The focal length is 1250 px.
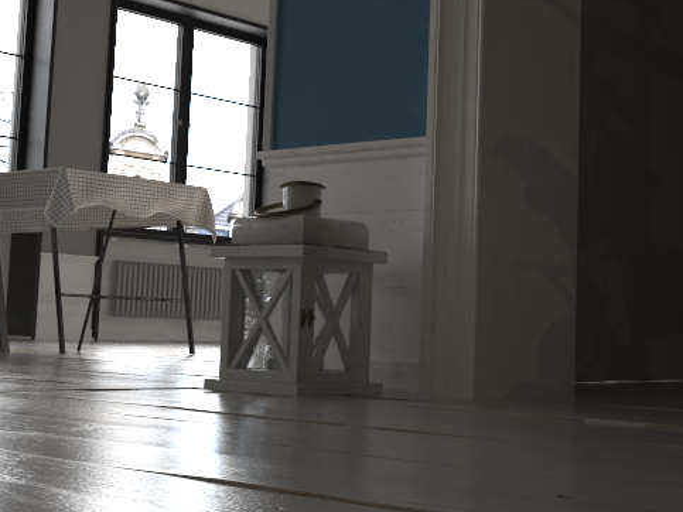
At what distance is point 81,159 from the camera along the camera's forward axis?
907 centimetres

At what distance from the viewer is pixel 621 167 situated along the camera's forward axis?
4.12m

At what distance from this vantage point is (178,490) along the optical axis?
115 centimetres

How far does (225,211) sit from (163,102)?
5.33m

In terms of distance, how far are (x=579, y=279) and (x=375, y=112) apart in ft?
3.87

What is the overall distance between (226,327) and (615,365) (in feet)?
5.56

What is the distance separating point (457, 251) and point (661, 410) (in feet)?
1.85

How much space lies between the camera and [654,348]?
426 cm

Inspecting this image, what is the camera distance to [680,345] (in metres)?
4.41

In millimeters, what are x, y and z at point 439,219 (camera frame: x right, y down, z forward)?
(221, -82, 2824)

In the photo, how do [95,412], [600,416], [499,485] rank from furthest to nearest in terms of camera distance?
[600,416], [95,412], [499,485]

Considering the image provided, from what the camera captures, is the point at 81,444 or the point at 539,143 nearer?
the point at 81,444

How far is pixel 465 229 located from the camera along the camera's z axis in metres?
2.78

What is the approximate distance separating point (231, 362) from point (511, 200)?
28.9 inches

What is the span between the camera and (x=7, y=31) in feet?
145

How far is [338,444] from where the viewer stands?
5.36 feet

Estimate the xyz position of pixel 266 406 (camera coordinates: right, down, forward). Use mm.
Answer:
(-136, 276, 2339)

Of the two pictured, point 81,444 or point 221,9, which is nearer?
point 81,444

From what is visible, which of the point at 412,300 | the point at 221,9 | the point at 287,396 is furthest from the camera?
the point at 221,9

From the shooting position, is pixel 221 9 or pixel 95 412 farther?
pixel 221 9

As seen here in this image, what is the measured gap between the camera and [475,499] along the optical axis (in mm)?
1113

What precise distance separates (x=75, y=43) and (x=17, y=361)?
16.7 feet

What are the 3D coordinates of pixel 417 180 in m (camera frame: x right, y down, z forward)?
(0.18, -0.18, 2.92)
